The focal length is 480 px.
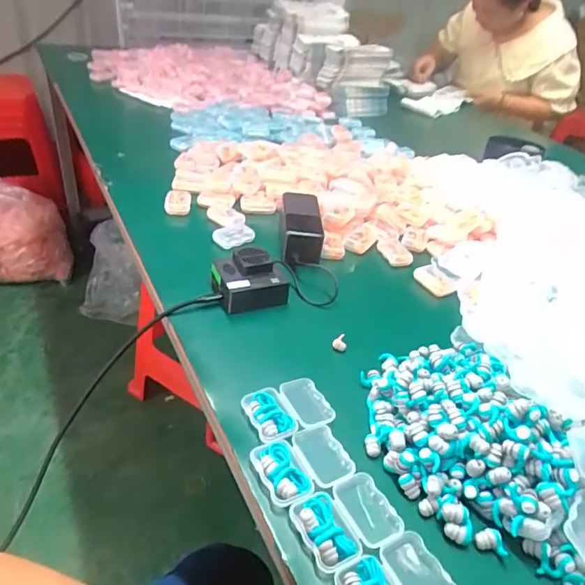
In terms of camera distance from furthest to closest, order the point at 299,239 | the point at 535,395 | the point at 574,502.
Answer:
1. the point at 299,239
2. the point at 535,395
3. the point at 574,502

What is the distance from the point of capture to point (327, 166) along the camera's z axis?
2.774ft

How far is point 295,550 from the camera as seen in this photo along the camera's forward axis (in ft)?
1.16

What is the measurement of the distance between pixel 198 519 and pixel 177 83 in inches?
39.65

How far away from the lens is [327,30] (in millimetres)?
1208

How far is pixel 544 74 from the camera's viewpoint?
1.39 metres

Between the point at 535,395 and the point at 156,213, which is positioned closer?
the point at 535,395

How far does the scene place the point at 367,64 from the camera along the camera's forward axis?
3.786 ft

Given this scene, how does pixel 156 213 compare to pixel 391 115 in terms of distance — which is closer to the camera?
pixel 156 213

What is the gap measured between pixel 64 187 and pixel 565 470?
2.26m

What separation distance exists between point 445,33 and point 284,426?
155.8cm

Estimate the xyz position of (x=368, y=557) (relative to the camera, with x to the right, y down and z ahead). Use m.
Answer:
(0.054, 0.188, 0.342)

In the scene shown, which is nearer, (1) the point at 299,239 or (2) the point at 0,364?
(1) the point at 299,239

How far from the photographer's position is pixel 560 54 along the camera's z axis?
53.39 inches

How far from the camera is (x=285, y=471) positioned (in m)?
0.39

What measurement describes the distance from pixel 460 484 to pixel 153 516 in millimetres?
908

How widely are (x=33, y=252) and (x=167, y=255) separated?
132.5 cm

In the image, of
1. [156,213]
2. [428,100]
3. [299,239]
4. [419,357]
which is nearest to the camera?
[419,357]

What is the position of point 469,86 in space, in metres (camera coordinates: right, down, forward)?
(0.551, -0.642, 1.498)

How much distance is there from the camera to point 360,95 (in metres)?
1.20

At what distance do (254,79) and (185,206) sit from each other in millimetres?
658

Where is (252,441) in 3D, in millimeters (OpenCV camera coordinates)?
(-34, 128, 413)

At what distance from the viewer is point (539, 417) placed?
0.39 metres
